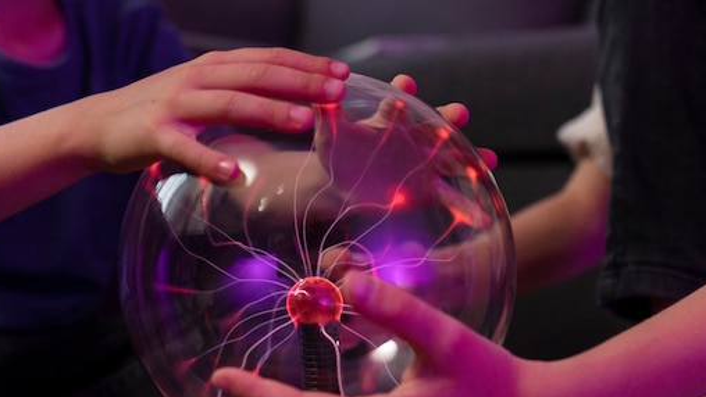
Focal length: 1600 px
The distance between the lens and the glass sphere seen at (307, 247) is 0.802 m.
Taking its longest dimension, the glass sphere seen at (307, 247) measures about 0.200 m.
